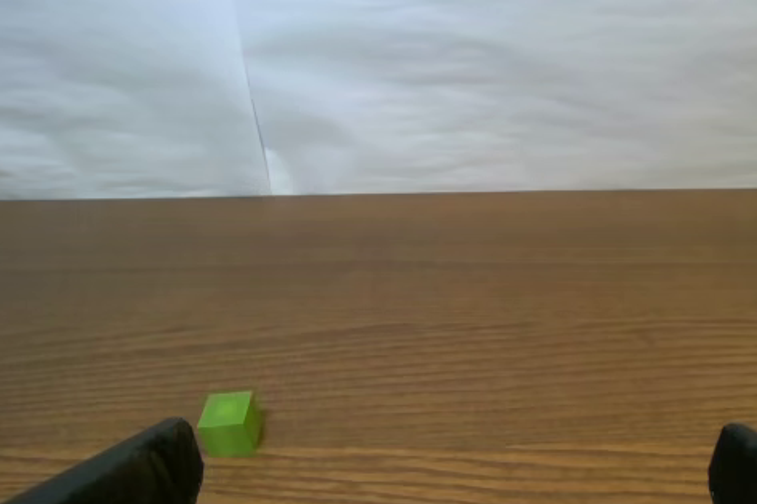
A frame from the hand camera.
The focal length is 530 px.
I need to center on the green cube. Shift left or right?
left
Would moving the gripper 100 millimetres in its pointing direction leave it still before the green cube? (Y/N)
Y
